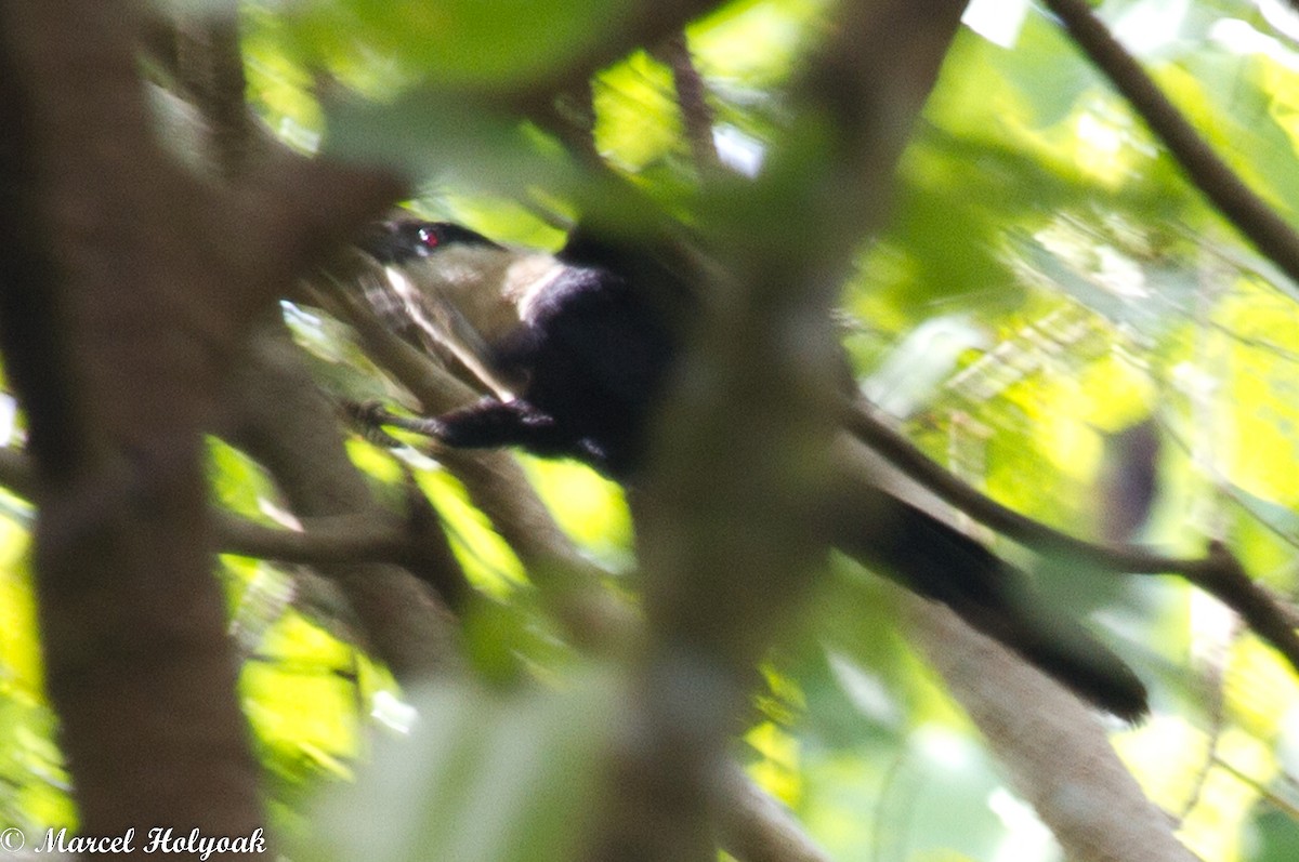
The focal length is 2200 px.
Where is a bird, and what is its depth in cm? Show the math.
Location: (612, 387)
Edges: (365, 238), (1144, 692)
Size in pixels = √((1144 − 365)² + (692 − 238)²) = 902 px
Actual size ≈ 42.0 cm
Distance = focal length × actual size / size in pixels = 2200 × 42.0 / 902 = 102.4 cm
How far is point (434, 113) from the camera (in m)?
0.486
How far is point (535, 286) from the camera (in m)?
1.072
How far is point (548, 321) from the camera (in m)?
1.054
